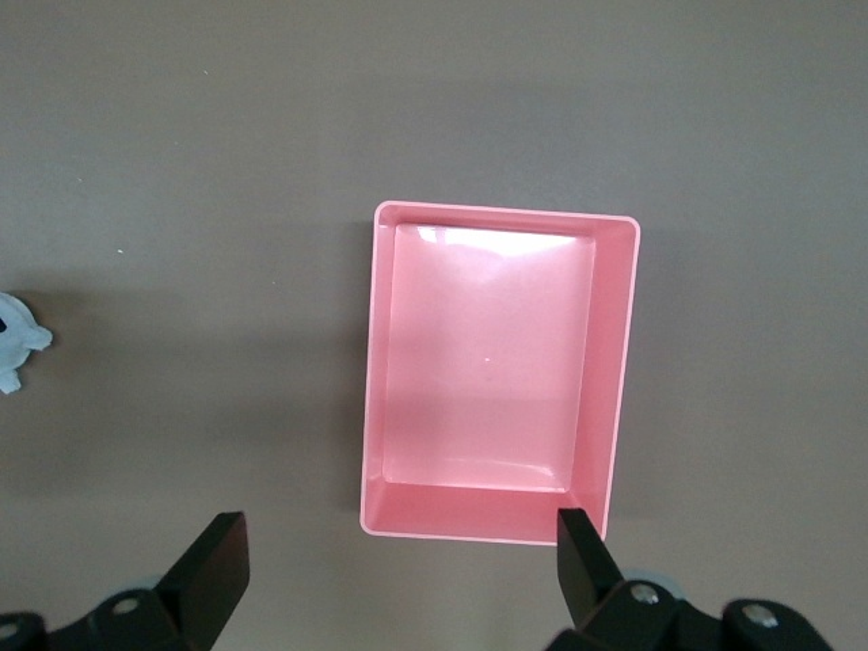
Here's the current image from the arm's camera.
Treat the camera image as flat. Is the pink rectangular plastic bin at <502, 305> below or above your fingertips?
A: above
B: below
A
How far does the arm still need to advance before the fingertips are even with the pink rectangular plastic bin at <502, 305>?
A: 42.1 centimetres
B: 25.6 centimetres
A
